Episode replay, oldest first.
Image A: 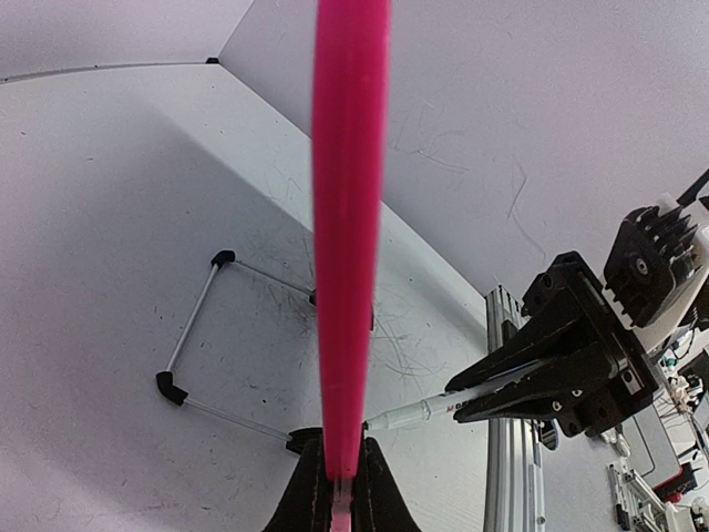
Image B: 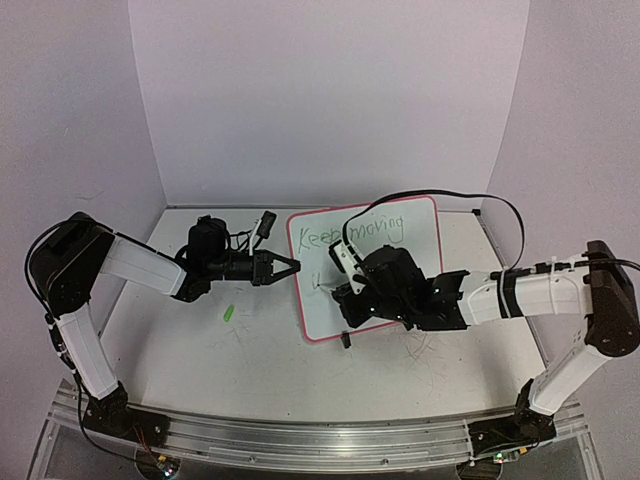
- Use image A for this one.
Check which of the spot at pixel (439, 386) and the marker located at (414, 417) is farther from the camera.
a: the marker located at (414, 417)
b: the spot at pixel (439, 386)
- b
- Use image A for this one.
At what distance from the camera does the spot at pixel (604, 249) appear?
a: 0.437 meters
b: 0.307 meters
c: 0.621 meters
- c
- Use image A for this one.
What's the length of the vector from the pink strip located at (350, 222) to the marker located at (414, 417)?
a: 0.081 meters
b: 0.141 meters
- b
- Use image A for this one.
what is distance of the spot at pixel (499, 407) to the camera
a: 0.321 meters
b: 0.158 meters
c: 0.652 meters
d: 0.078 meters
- b
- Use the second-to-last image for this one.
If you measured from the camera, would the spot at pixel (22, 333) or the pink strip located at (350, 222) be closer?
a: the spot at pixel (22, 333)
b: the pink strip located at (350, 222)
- b
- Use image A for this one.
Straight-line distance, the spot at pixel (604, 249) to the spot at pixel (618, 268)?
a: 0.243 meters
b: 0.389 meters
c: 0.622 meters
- c
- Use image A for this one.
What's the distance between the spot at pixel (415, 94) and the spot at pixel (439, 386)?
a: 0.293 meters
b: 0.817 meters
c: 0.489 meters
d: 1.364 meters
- c
